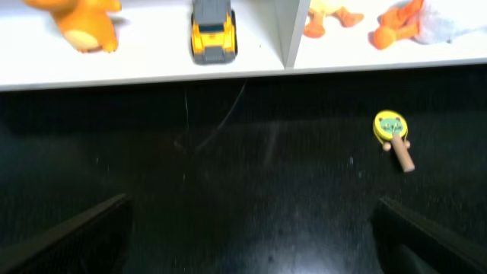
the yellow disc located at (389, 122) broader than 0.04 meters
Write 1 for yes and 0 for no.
1
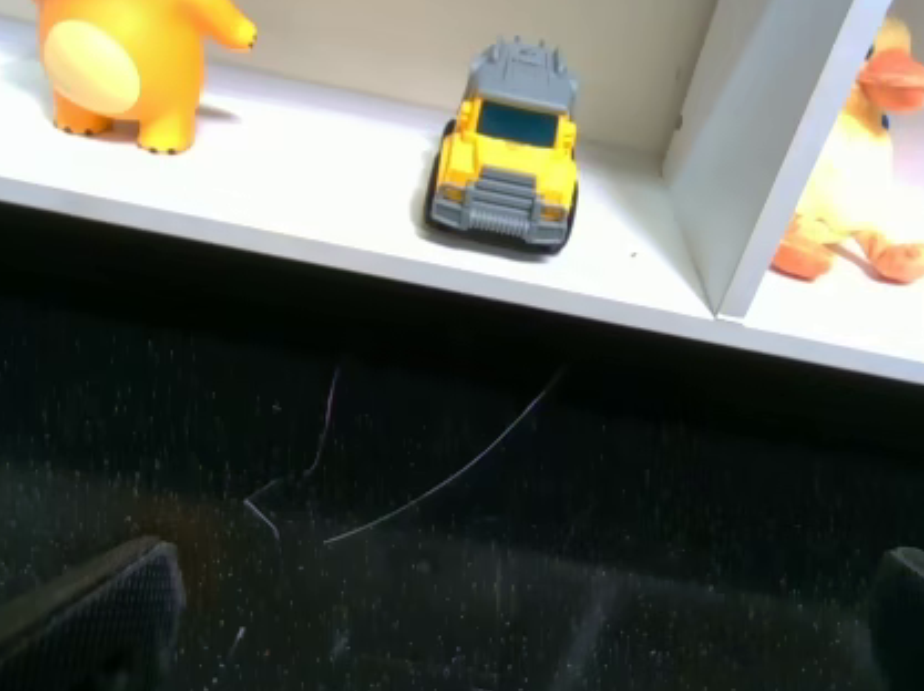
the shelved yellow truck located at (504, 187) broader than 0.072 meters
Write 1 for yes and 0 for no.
0
